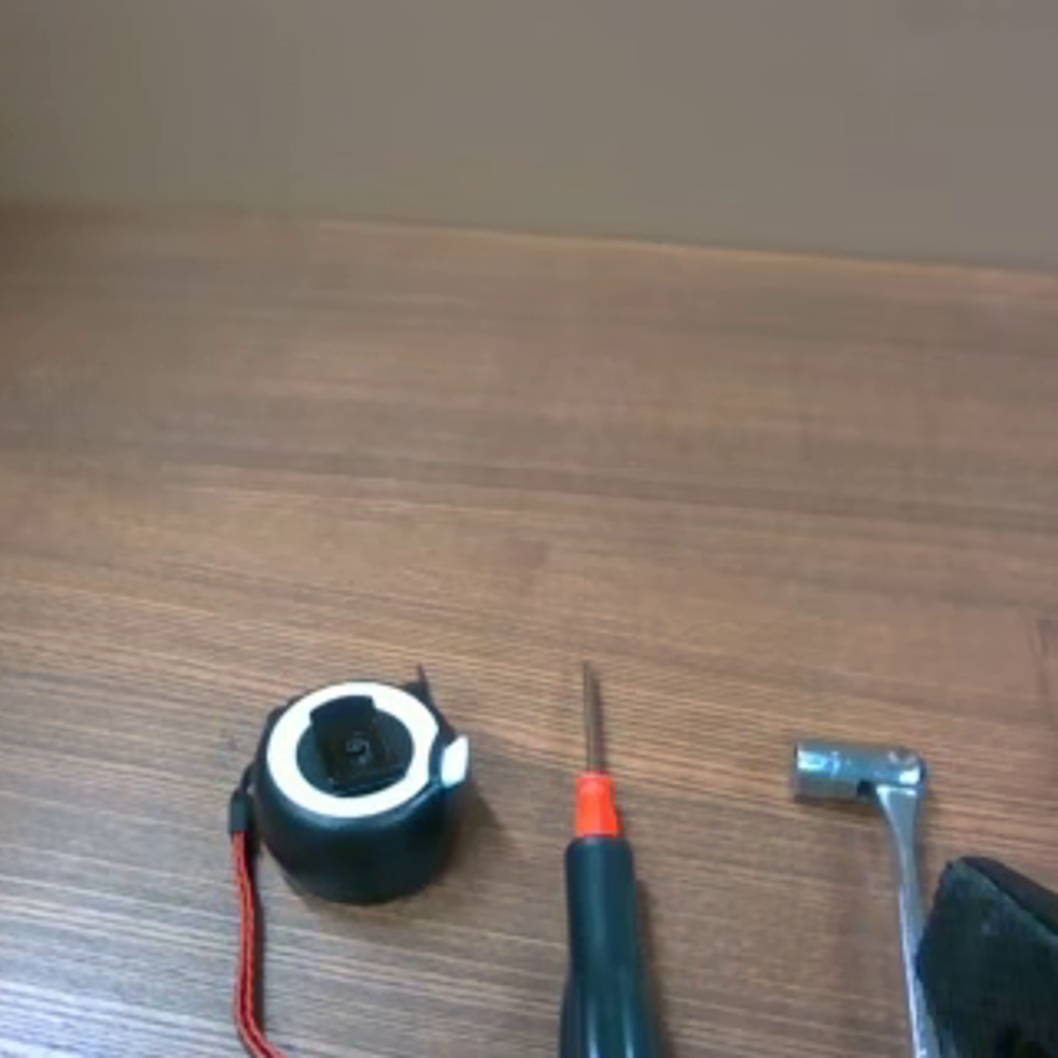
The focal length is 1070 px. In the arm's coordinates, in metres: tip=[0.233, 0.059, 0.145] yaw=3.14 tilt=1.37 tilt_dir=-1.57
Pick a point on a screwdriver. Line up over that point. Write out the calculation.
Screwdriver: pixel (598, 957)
Going straight down, the gripper lands: below the image
Error right in the image ≈ 0.035 m
Error up in the image ≈ 0.077 m
Image right, in the arm's axes = (cos(yaw), sin(yaw)) = (cos(3.14), sin(3.14)) = (-1.000, 0.002)
Image up, in the arm's axes = (-sin(yaw), cos(yaw)) = (-0.002, -1.000)
Move = error right × image right + error up × image up = 0.035 × (-1.000, 0.002) + 0.077 × (-0.002, -1.000) = (-0.035, -0.077) m
Target = tip + move = (0.233, 0.059) + (-0.035, -0.077) = (0.198, -0.018) m
Length of the move = √((-0.035)² + (-0.077)²) = 0.085 m
Lined up already (within 0.02 m)? 0.085 ≥ 0.02, so no
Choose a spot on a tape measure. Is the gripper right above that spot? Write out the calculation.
Tape measure: pixel (354, 795)
Going straight down, the gripper lands: below the image
Error right in the image ≈ -0.022 m
Error up in the image ≈ 0.114 m
Image right, in the arm's axes = (cos(yaw), sin(yaw)) = (cos(3.14), sin(3.14)) = (-1.000, 0.002)
Image up, in the arm's axes = (-sin(yaw), cos(yaw)) = (-0.002, -1.000)
Move = error right × image right + error up × image up = -0.022 × (-1.000, 0.002) + 0.114 × (-0.002, -1.000) = (0.022, -0.114) m
Target = tip + move = (0.233, 0.059) + (0.022, -0.114) = (0.255, -0.055) m
Length of the move = √(0.022² + (-0.114)²) = 0.116 m
Lined up (within 0.02 m)? 0.116 ≥ 0.02, so no
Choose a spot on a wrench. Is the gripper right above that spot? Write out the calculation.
Wrench: pixel (904, 805)
Going straight down, the gripper lands: below the image
Error right in the image ≈ 0.123 m
Error up in the image ≈ 0.125 m
Image right, in the arm's axes = (cos(yaw), sin(yaw)) = (cos(3.14), sin(3.14)) = (-1.000, 0.002)
Image up, in the arm's axes = (-sin(yaw), cos(yaw)) = (-0.002, -1.000)
Move = error right × image right + error up × image up = 0.123 × (-1.000, 0.002) + 0.125 × (-0.002, -1.000) = (-0.123, -0.125) m
Target = tip + move = (0.233, 0.059) + (-0.123, -0.125) = (0.110, -0.066) m
Length of the move = √((-0.123)² + (-0.125)²) = 0.175 m
Lined up (within 0.02 m)? 0.175 ≥ 0.02, so no
